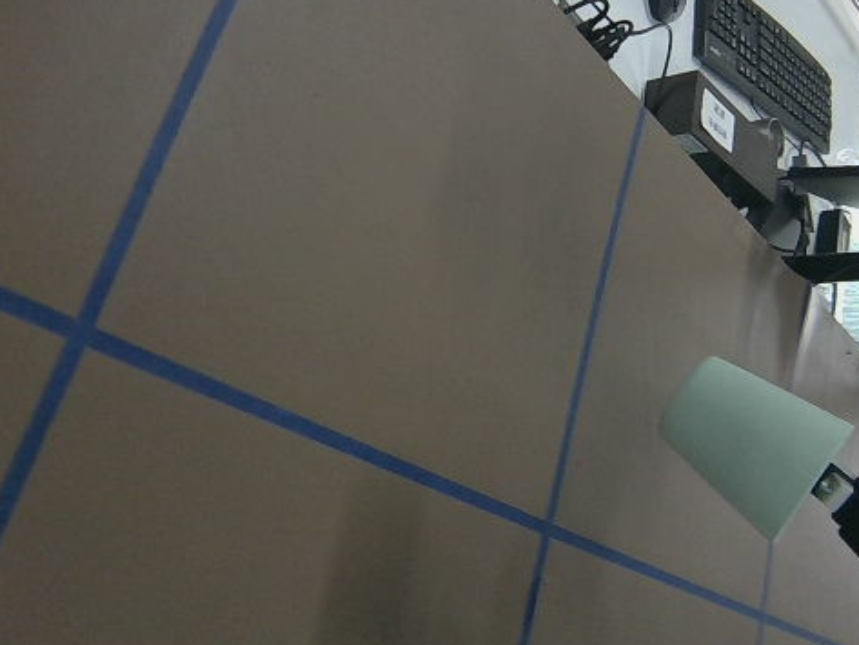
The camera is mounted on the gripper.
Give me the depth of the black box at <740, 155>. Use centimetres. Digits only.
104.1
